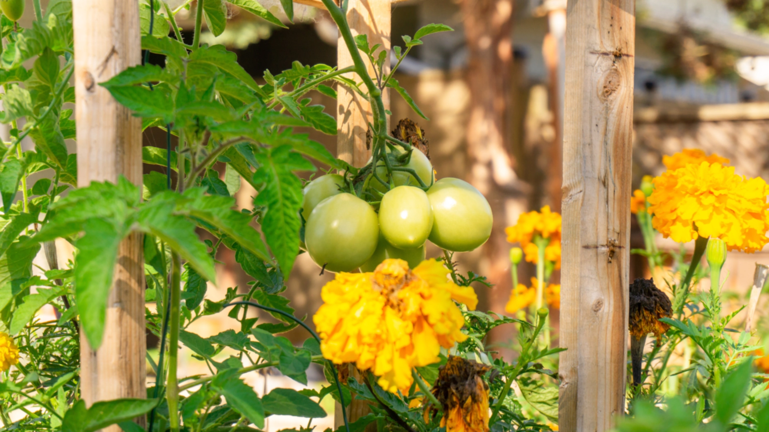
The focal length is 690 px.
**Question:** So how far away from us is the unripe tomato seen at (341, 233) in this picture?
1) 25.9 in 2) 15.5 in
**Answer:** 2

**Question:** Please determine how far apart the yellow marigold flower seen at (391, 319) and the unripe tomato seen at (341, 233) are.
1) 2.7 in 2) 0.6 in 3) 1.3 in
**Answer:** 1

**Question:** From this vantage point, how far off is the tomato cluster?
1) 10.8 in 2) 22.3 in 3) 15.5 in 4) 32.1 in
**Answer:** 3

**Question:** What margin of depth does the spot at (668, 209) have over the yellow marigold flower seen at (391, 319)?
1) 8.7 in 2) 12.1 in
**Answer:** 1

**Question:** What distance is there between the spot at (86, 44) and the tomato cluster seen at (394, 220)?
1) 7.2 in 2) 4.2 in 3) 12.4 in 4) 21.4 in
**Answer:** 1

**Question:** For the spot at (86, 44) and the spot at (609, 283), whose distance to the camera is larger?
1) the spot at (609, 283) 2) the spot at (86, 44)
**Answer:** 1

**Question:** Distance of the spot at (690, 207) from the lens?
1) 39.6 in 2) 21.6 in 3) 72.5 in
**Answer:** 2

